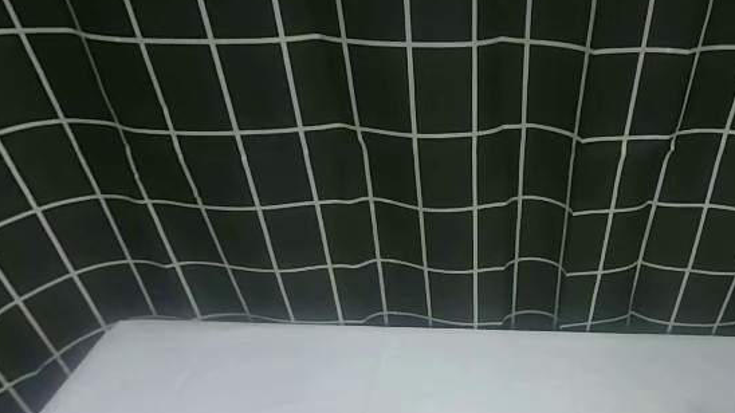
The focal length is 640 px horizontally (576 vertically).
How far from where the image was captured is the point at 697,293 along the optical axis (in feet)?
2.072

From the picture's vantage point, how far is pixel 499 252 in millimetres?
644

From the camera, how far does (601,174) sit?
566mm

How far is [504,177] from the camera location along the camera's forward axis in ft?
1.965

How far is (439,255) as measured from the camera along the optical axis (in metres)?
0.648

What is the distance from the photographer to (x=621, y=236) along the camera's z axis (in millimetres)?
609

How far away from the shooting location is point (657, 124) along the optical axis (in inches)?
21.32

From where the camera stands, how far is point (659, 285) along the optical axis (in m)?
0.638

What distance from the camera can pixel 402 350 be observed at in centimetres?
67.5

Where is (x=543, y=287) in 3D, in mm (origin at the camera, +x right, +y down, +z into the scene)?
(188, 96, 667)
